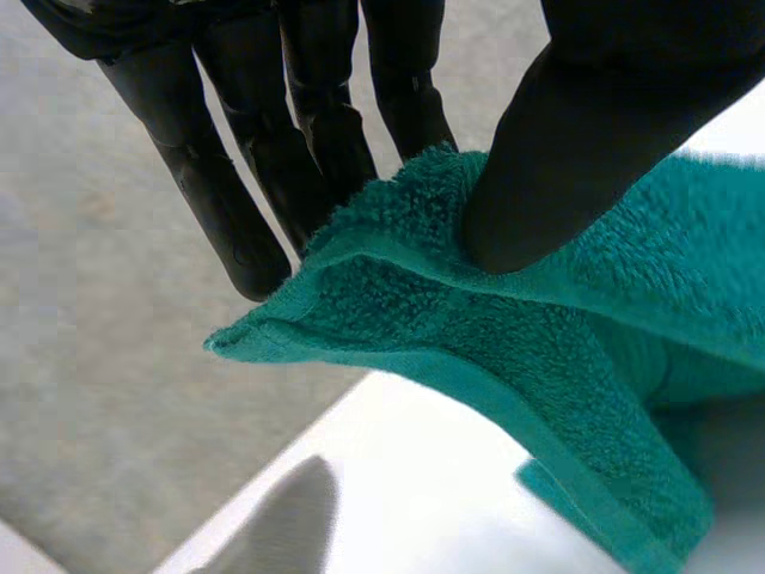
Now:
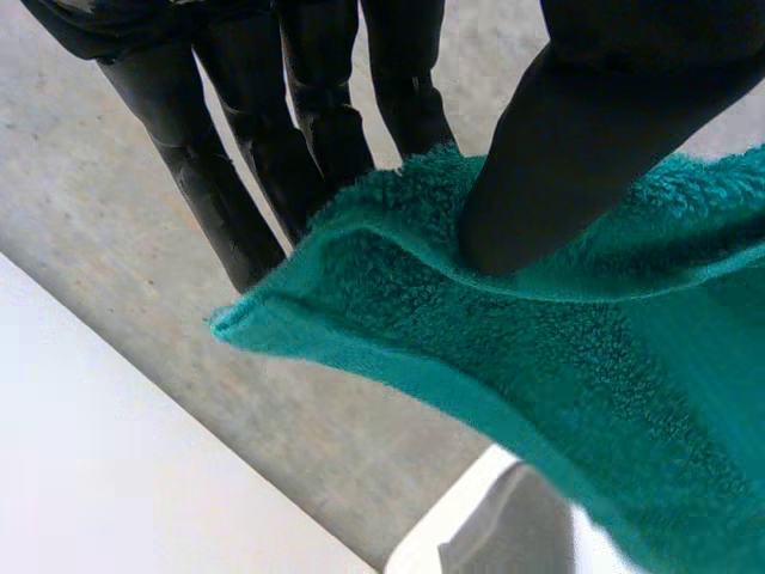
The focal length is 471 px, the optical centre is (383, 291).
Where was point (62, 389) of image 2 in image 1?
out of view
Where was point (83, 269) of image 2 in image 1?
out of view
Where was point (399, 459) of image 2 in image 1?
[166, 468]
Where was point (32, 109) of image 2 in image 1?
out of view
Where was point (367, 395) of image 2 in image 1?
[133, 386]
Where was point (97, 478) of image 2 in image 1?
out of view
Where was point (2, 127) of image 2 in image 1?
out of view
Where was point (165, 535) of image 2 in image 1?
out of view
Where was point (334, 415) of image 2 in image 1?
[84, 409]
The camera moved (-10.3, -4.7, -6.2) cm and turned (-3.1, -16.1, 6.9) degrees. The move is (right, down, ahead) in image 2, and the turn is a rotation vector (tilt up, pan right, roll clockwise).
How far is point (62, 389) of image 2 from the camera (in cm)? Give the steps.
In image 1: out of view, so can't triangulate
Depth: about 63.3 cm
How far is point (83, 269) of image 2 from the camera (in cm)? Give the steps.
In image 1: out of view, so can't triangulate
Depth: about 68.9 cm
